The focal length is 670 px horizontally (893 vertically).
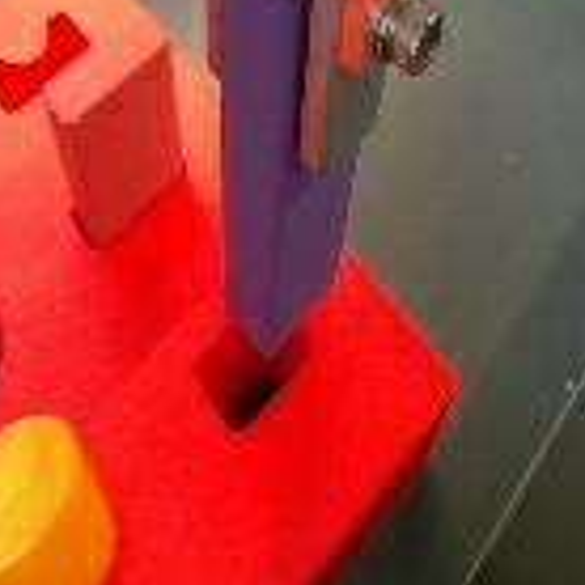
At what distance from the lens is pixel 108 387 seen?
0.21 m

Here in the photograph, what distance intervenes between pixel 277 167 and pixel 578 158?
0.23m

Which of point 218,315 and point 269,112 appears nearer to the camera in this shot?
point 269,112

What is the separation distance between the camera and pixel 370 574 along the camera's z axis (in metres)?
0.25

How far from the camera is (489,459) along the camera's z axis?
26.4 cm

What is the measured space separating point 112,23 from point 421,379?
169mm

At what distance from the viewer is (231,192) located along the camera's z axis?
162 millimetres

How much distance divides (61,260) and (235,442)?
0.262 ft

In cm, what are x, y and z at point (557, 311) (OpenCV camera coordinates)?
(11.2, 0.6, 29.0)

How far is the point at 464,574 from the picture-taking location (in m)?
0.25

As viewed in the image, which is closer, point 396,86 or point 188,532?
point 188,532

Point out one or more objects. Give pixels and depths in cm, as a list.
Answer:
- red board (120, 417): 21.0 cm
- upright purple bar (286, 120): 13.4 cm

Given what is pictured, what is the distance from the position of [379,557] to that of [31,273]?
14.6 centimetres

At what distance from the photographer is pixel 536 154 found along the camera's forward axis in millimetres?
322

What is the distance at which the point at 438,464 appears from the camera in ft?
0.86

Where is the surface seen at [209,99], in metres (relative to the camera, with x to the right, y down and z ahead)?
(-0.033, -0.058, 0.262)

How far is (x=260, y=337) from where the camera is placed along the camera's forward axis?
19.3cm

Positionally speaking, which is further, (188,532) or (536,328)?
(536,328)
